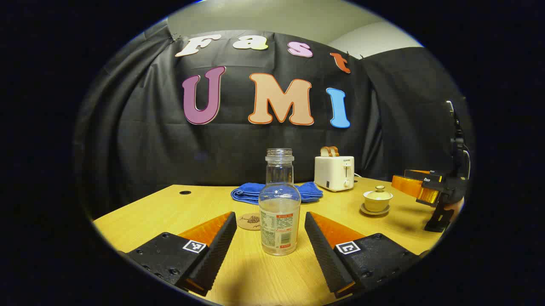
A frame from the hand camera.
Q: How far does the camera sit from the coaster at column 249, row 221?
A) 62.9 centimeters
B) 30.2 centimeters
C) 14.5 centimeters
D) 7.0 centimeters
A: B
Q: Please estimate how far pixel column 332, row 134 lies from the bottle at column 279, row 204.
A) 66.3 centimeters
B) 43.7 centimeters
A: A
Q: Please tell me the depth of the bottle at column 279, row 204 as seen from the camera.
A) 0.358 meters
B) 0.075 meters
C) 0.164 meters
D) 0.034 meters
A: C
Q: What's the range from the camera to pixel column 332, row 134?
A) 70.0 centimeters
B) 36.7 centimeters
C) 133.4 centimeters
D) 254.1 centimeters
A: A
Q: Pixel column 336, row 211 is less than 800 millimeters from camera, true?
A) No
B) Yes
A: B
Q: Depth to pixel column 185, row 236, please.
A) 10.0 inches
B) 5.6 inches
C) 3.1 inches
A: C
